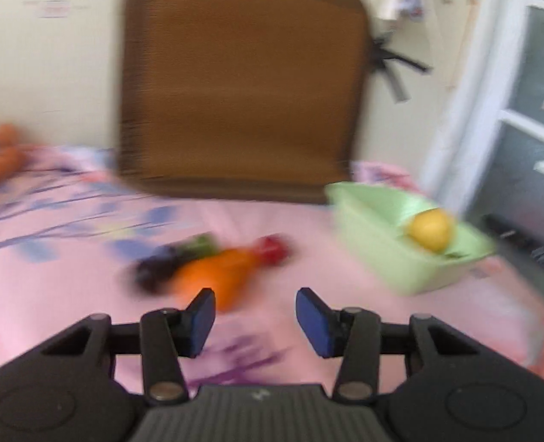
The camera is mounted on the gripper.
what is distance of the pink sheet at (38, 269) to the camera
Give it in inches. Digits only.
7.5
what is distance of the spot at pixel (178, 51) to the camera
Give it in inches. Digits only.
14.1
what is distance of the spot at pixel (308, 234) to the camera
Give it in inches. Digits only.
13.9
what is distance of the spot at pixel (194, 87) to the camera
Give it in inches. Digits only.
15.4
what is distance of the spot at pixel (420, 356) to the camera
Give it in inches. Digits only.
2.6
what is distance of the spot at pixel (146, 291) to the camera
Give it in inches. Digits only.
8.0
